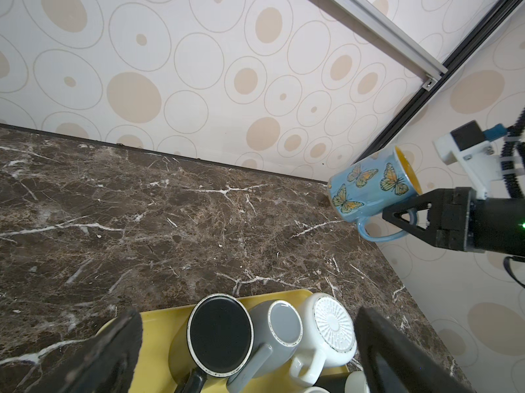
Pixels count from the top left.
1. Looking through the wrist camera, on which side of the gripper would you find the blue butterfly mug seen at x=380, y=182: right or left?
Right.
2. Which half of the picture (left or right) would you mask so that the part of the yellow rounded tray seen at x=152, y=380 stays visible?
Right.
3. With the origin at the blue butterfly mug seen at x=380, y=182 and x increasing to the right in the image, is the black mug seen at x=211, y=344's x coordinate positive or negative?
Negative.
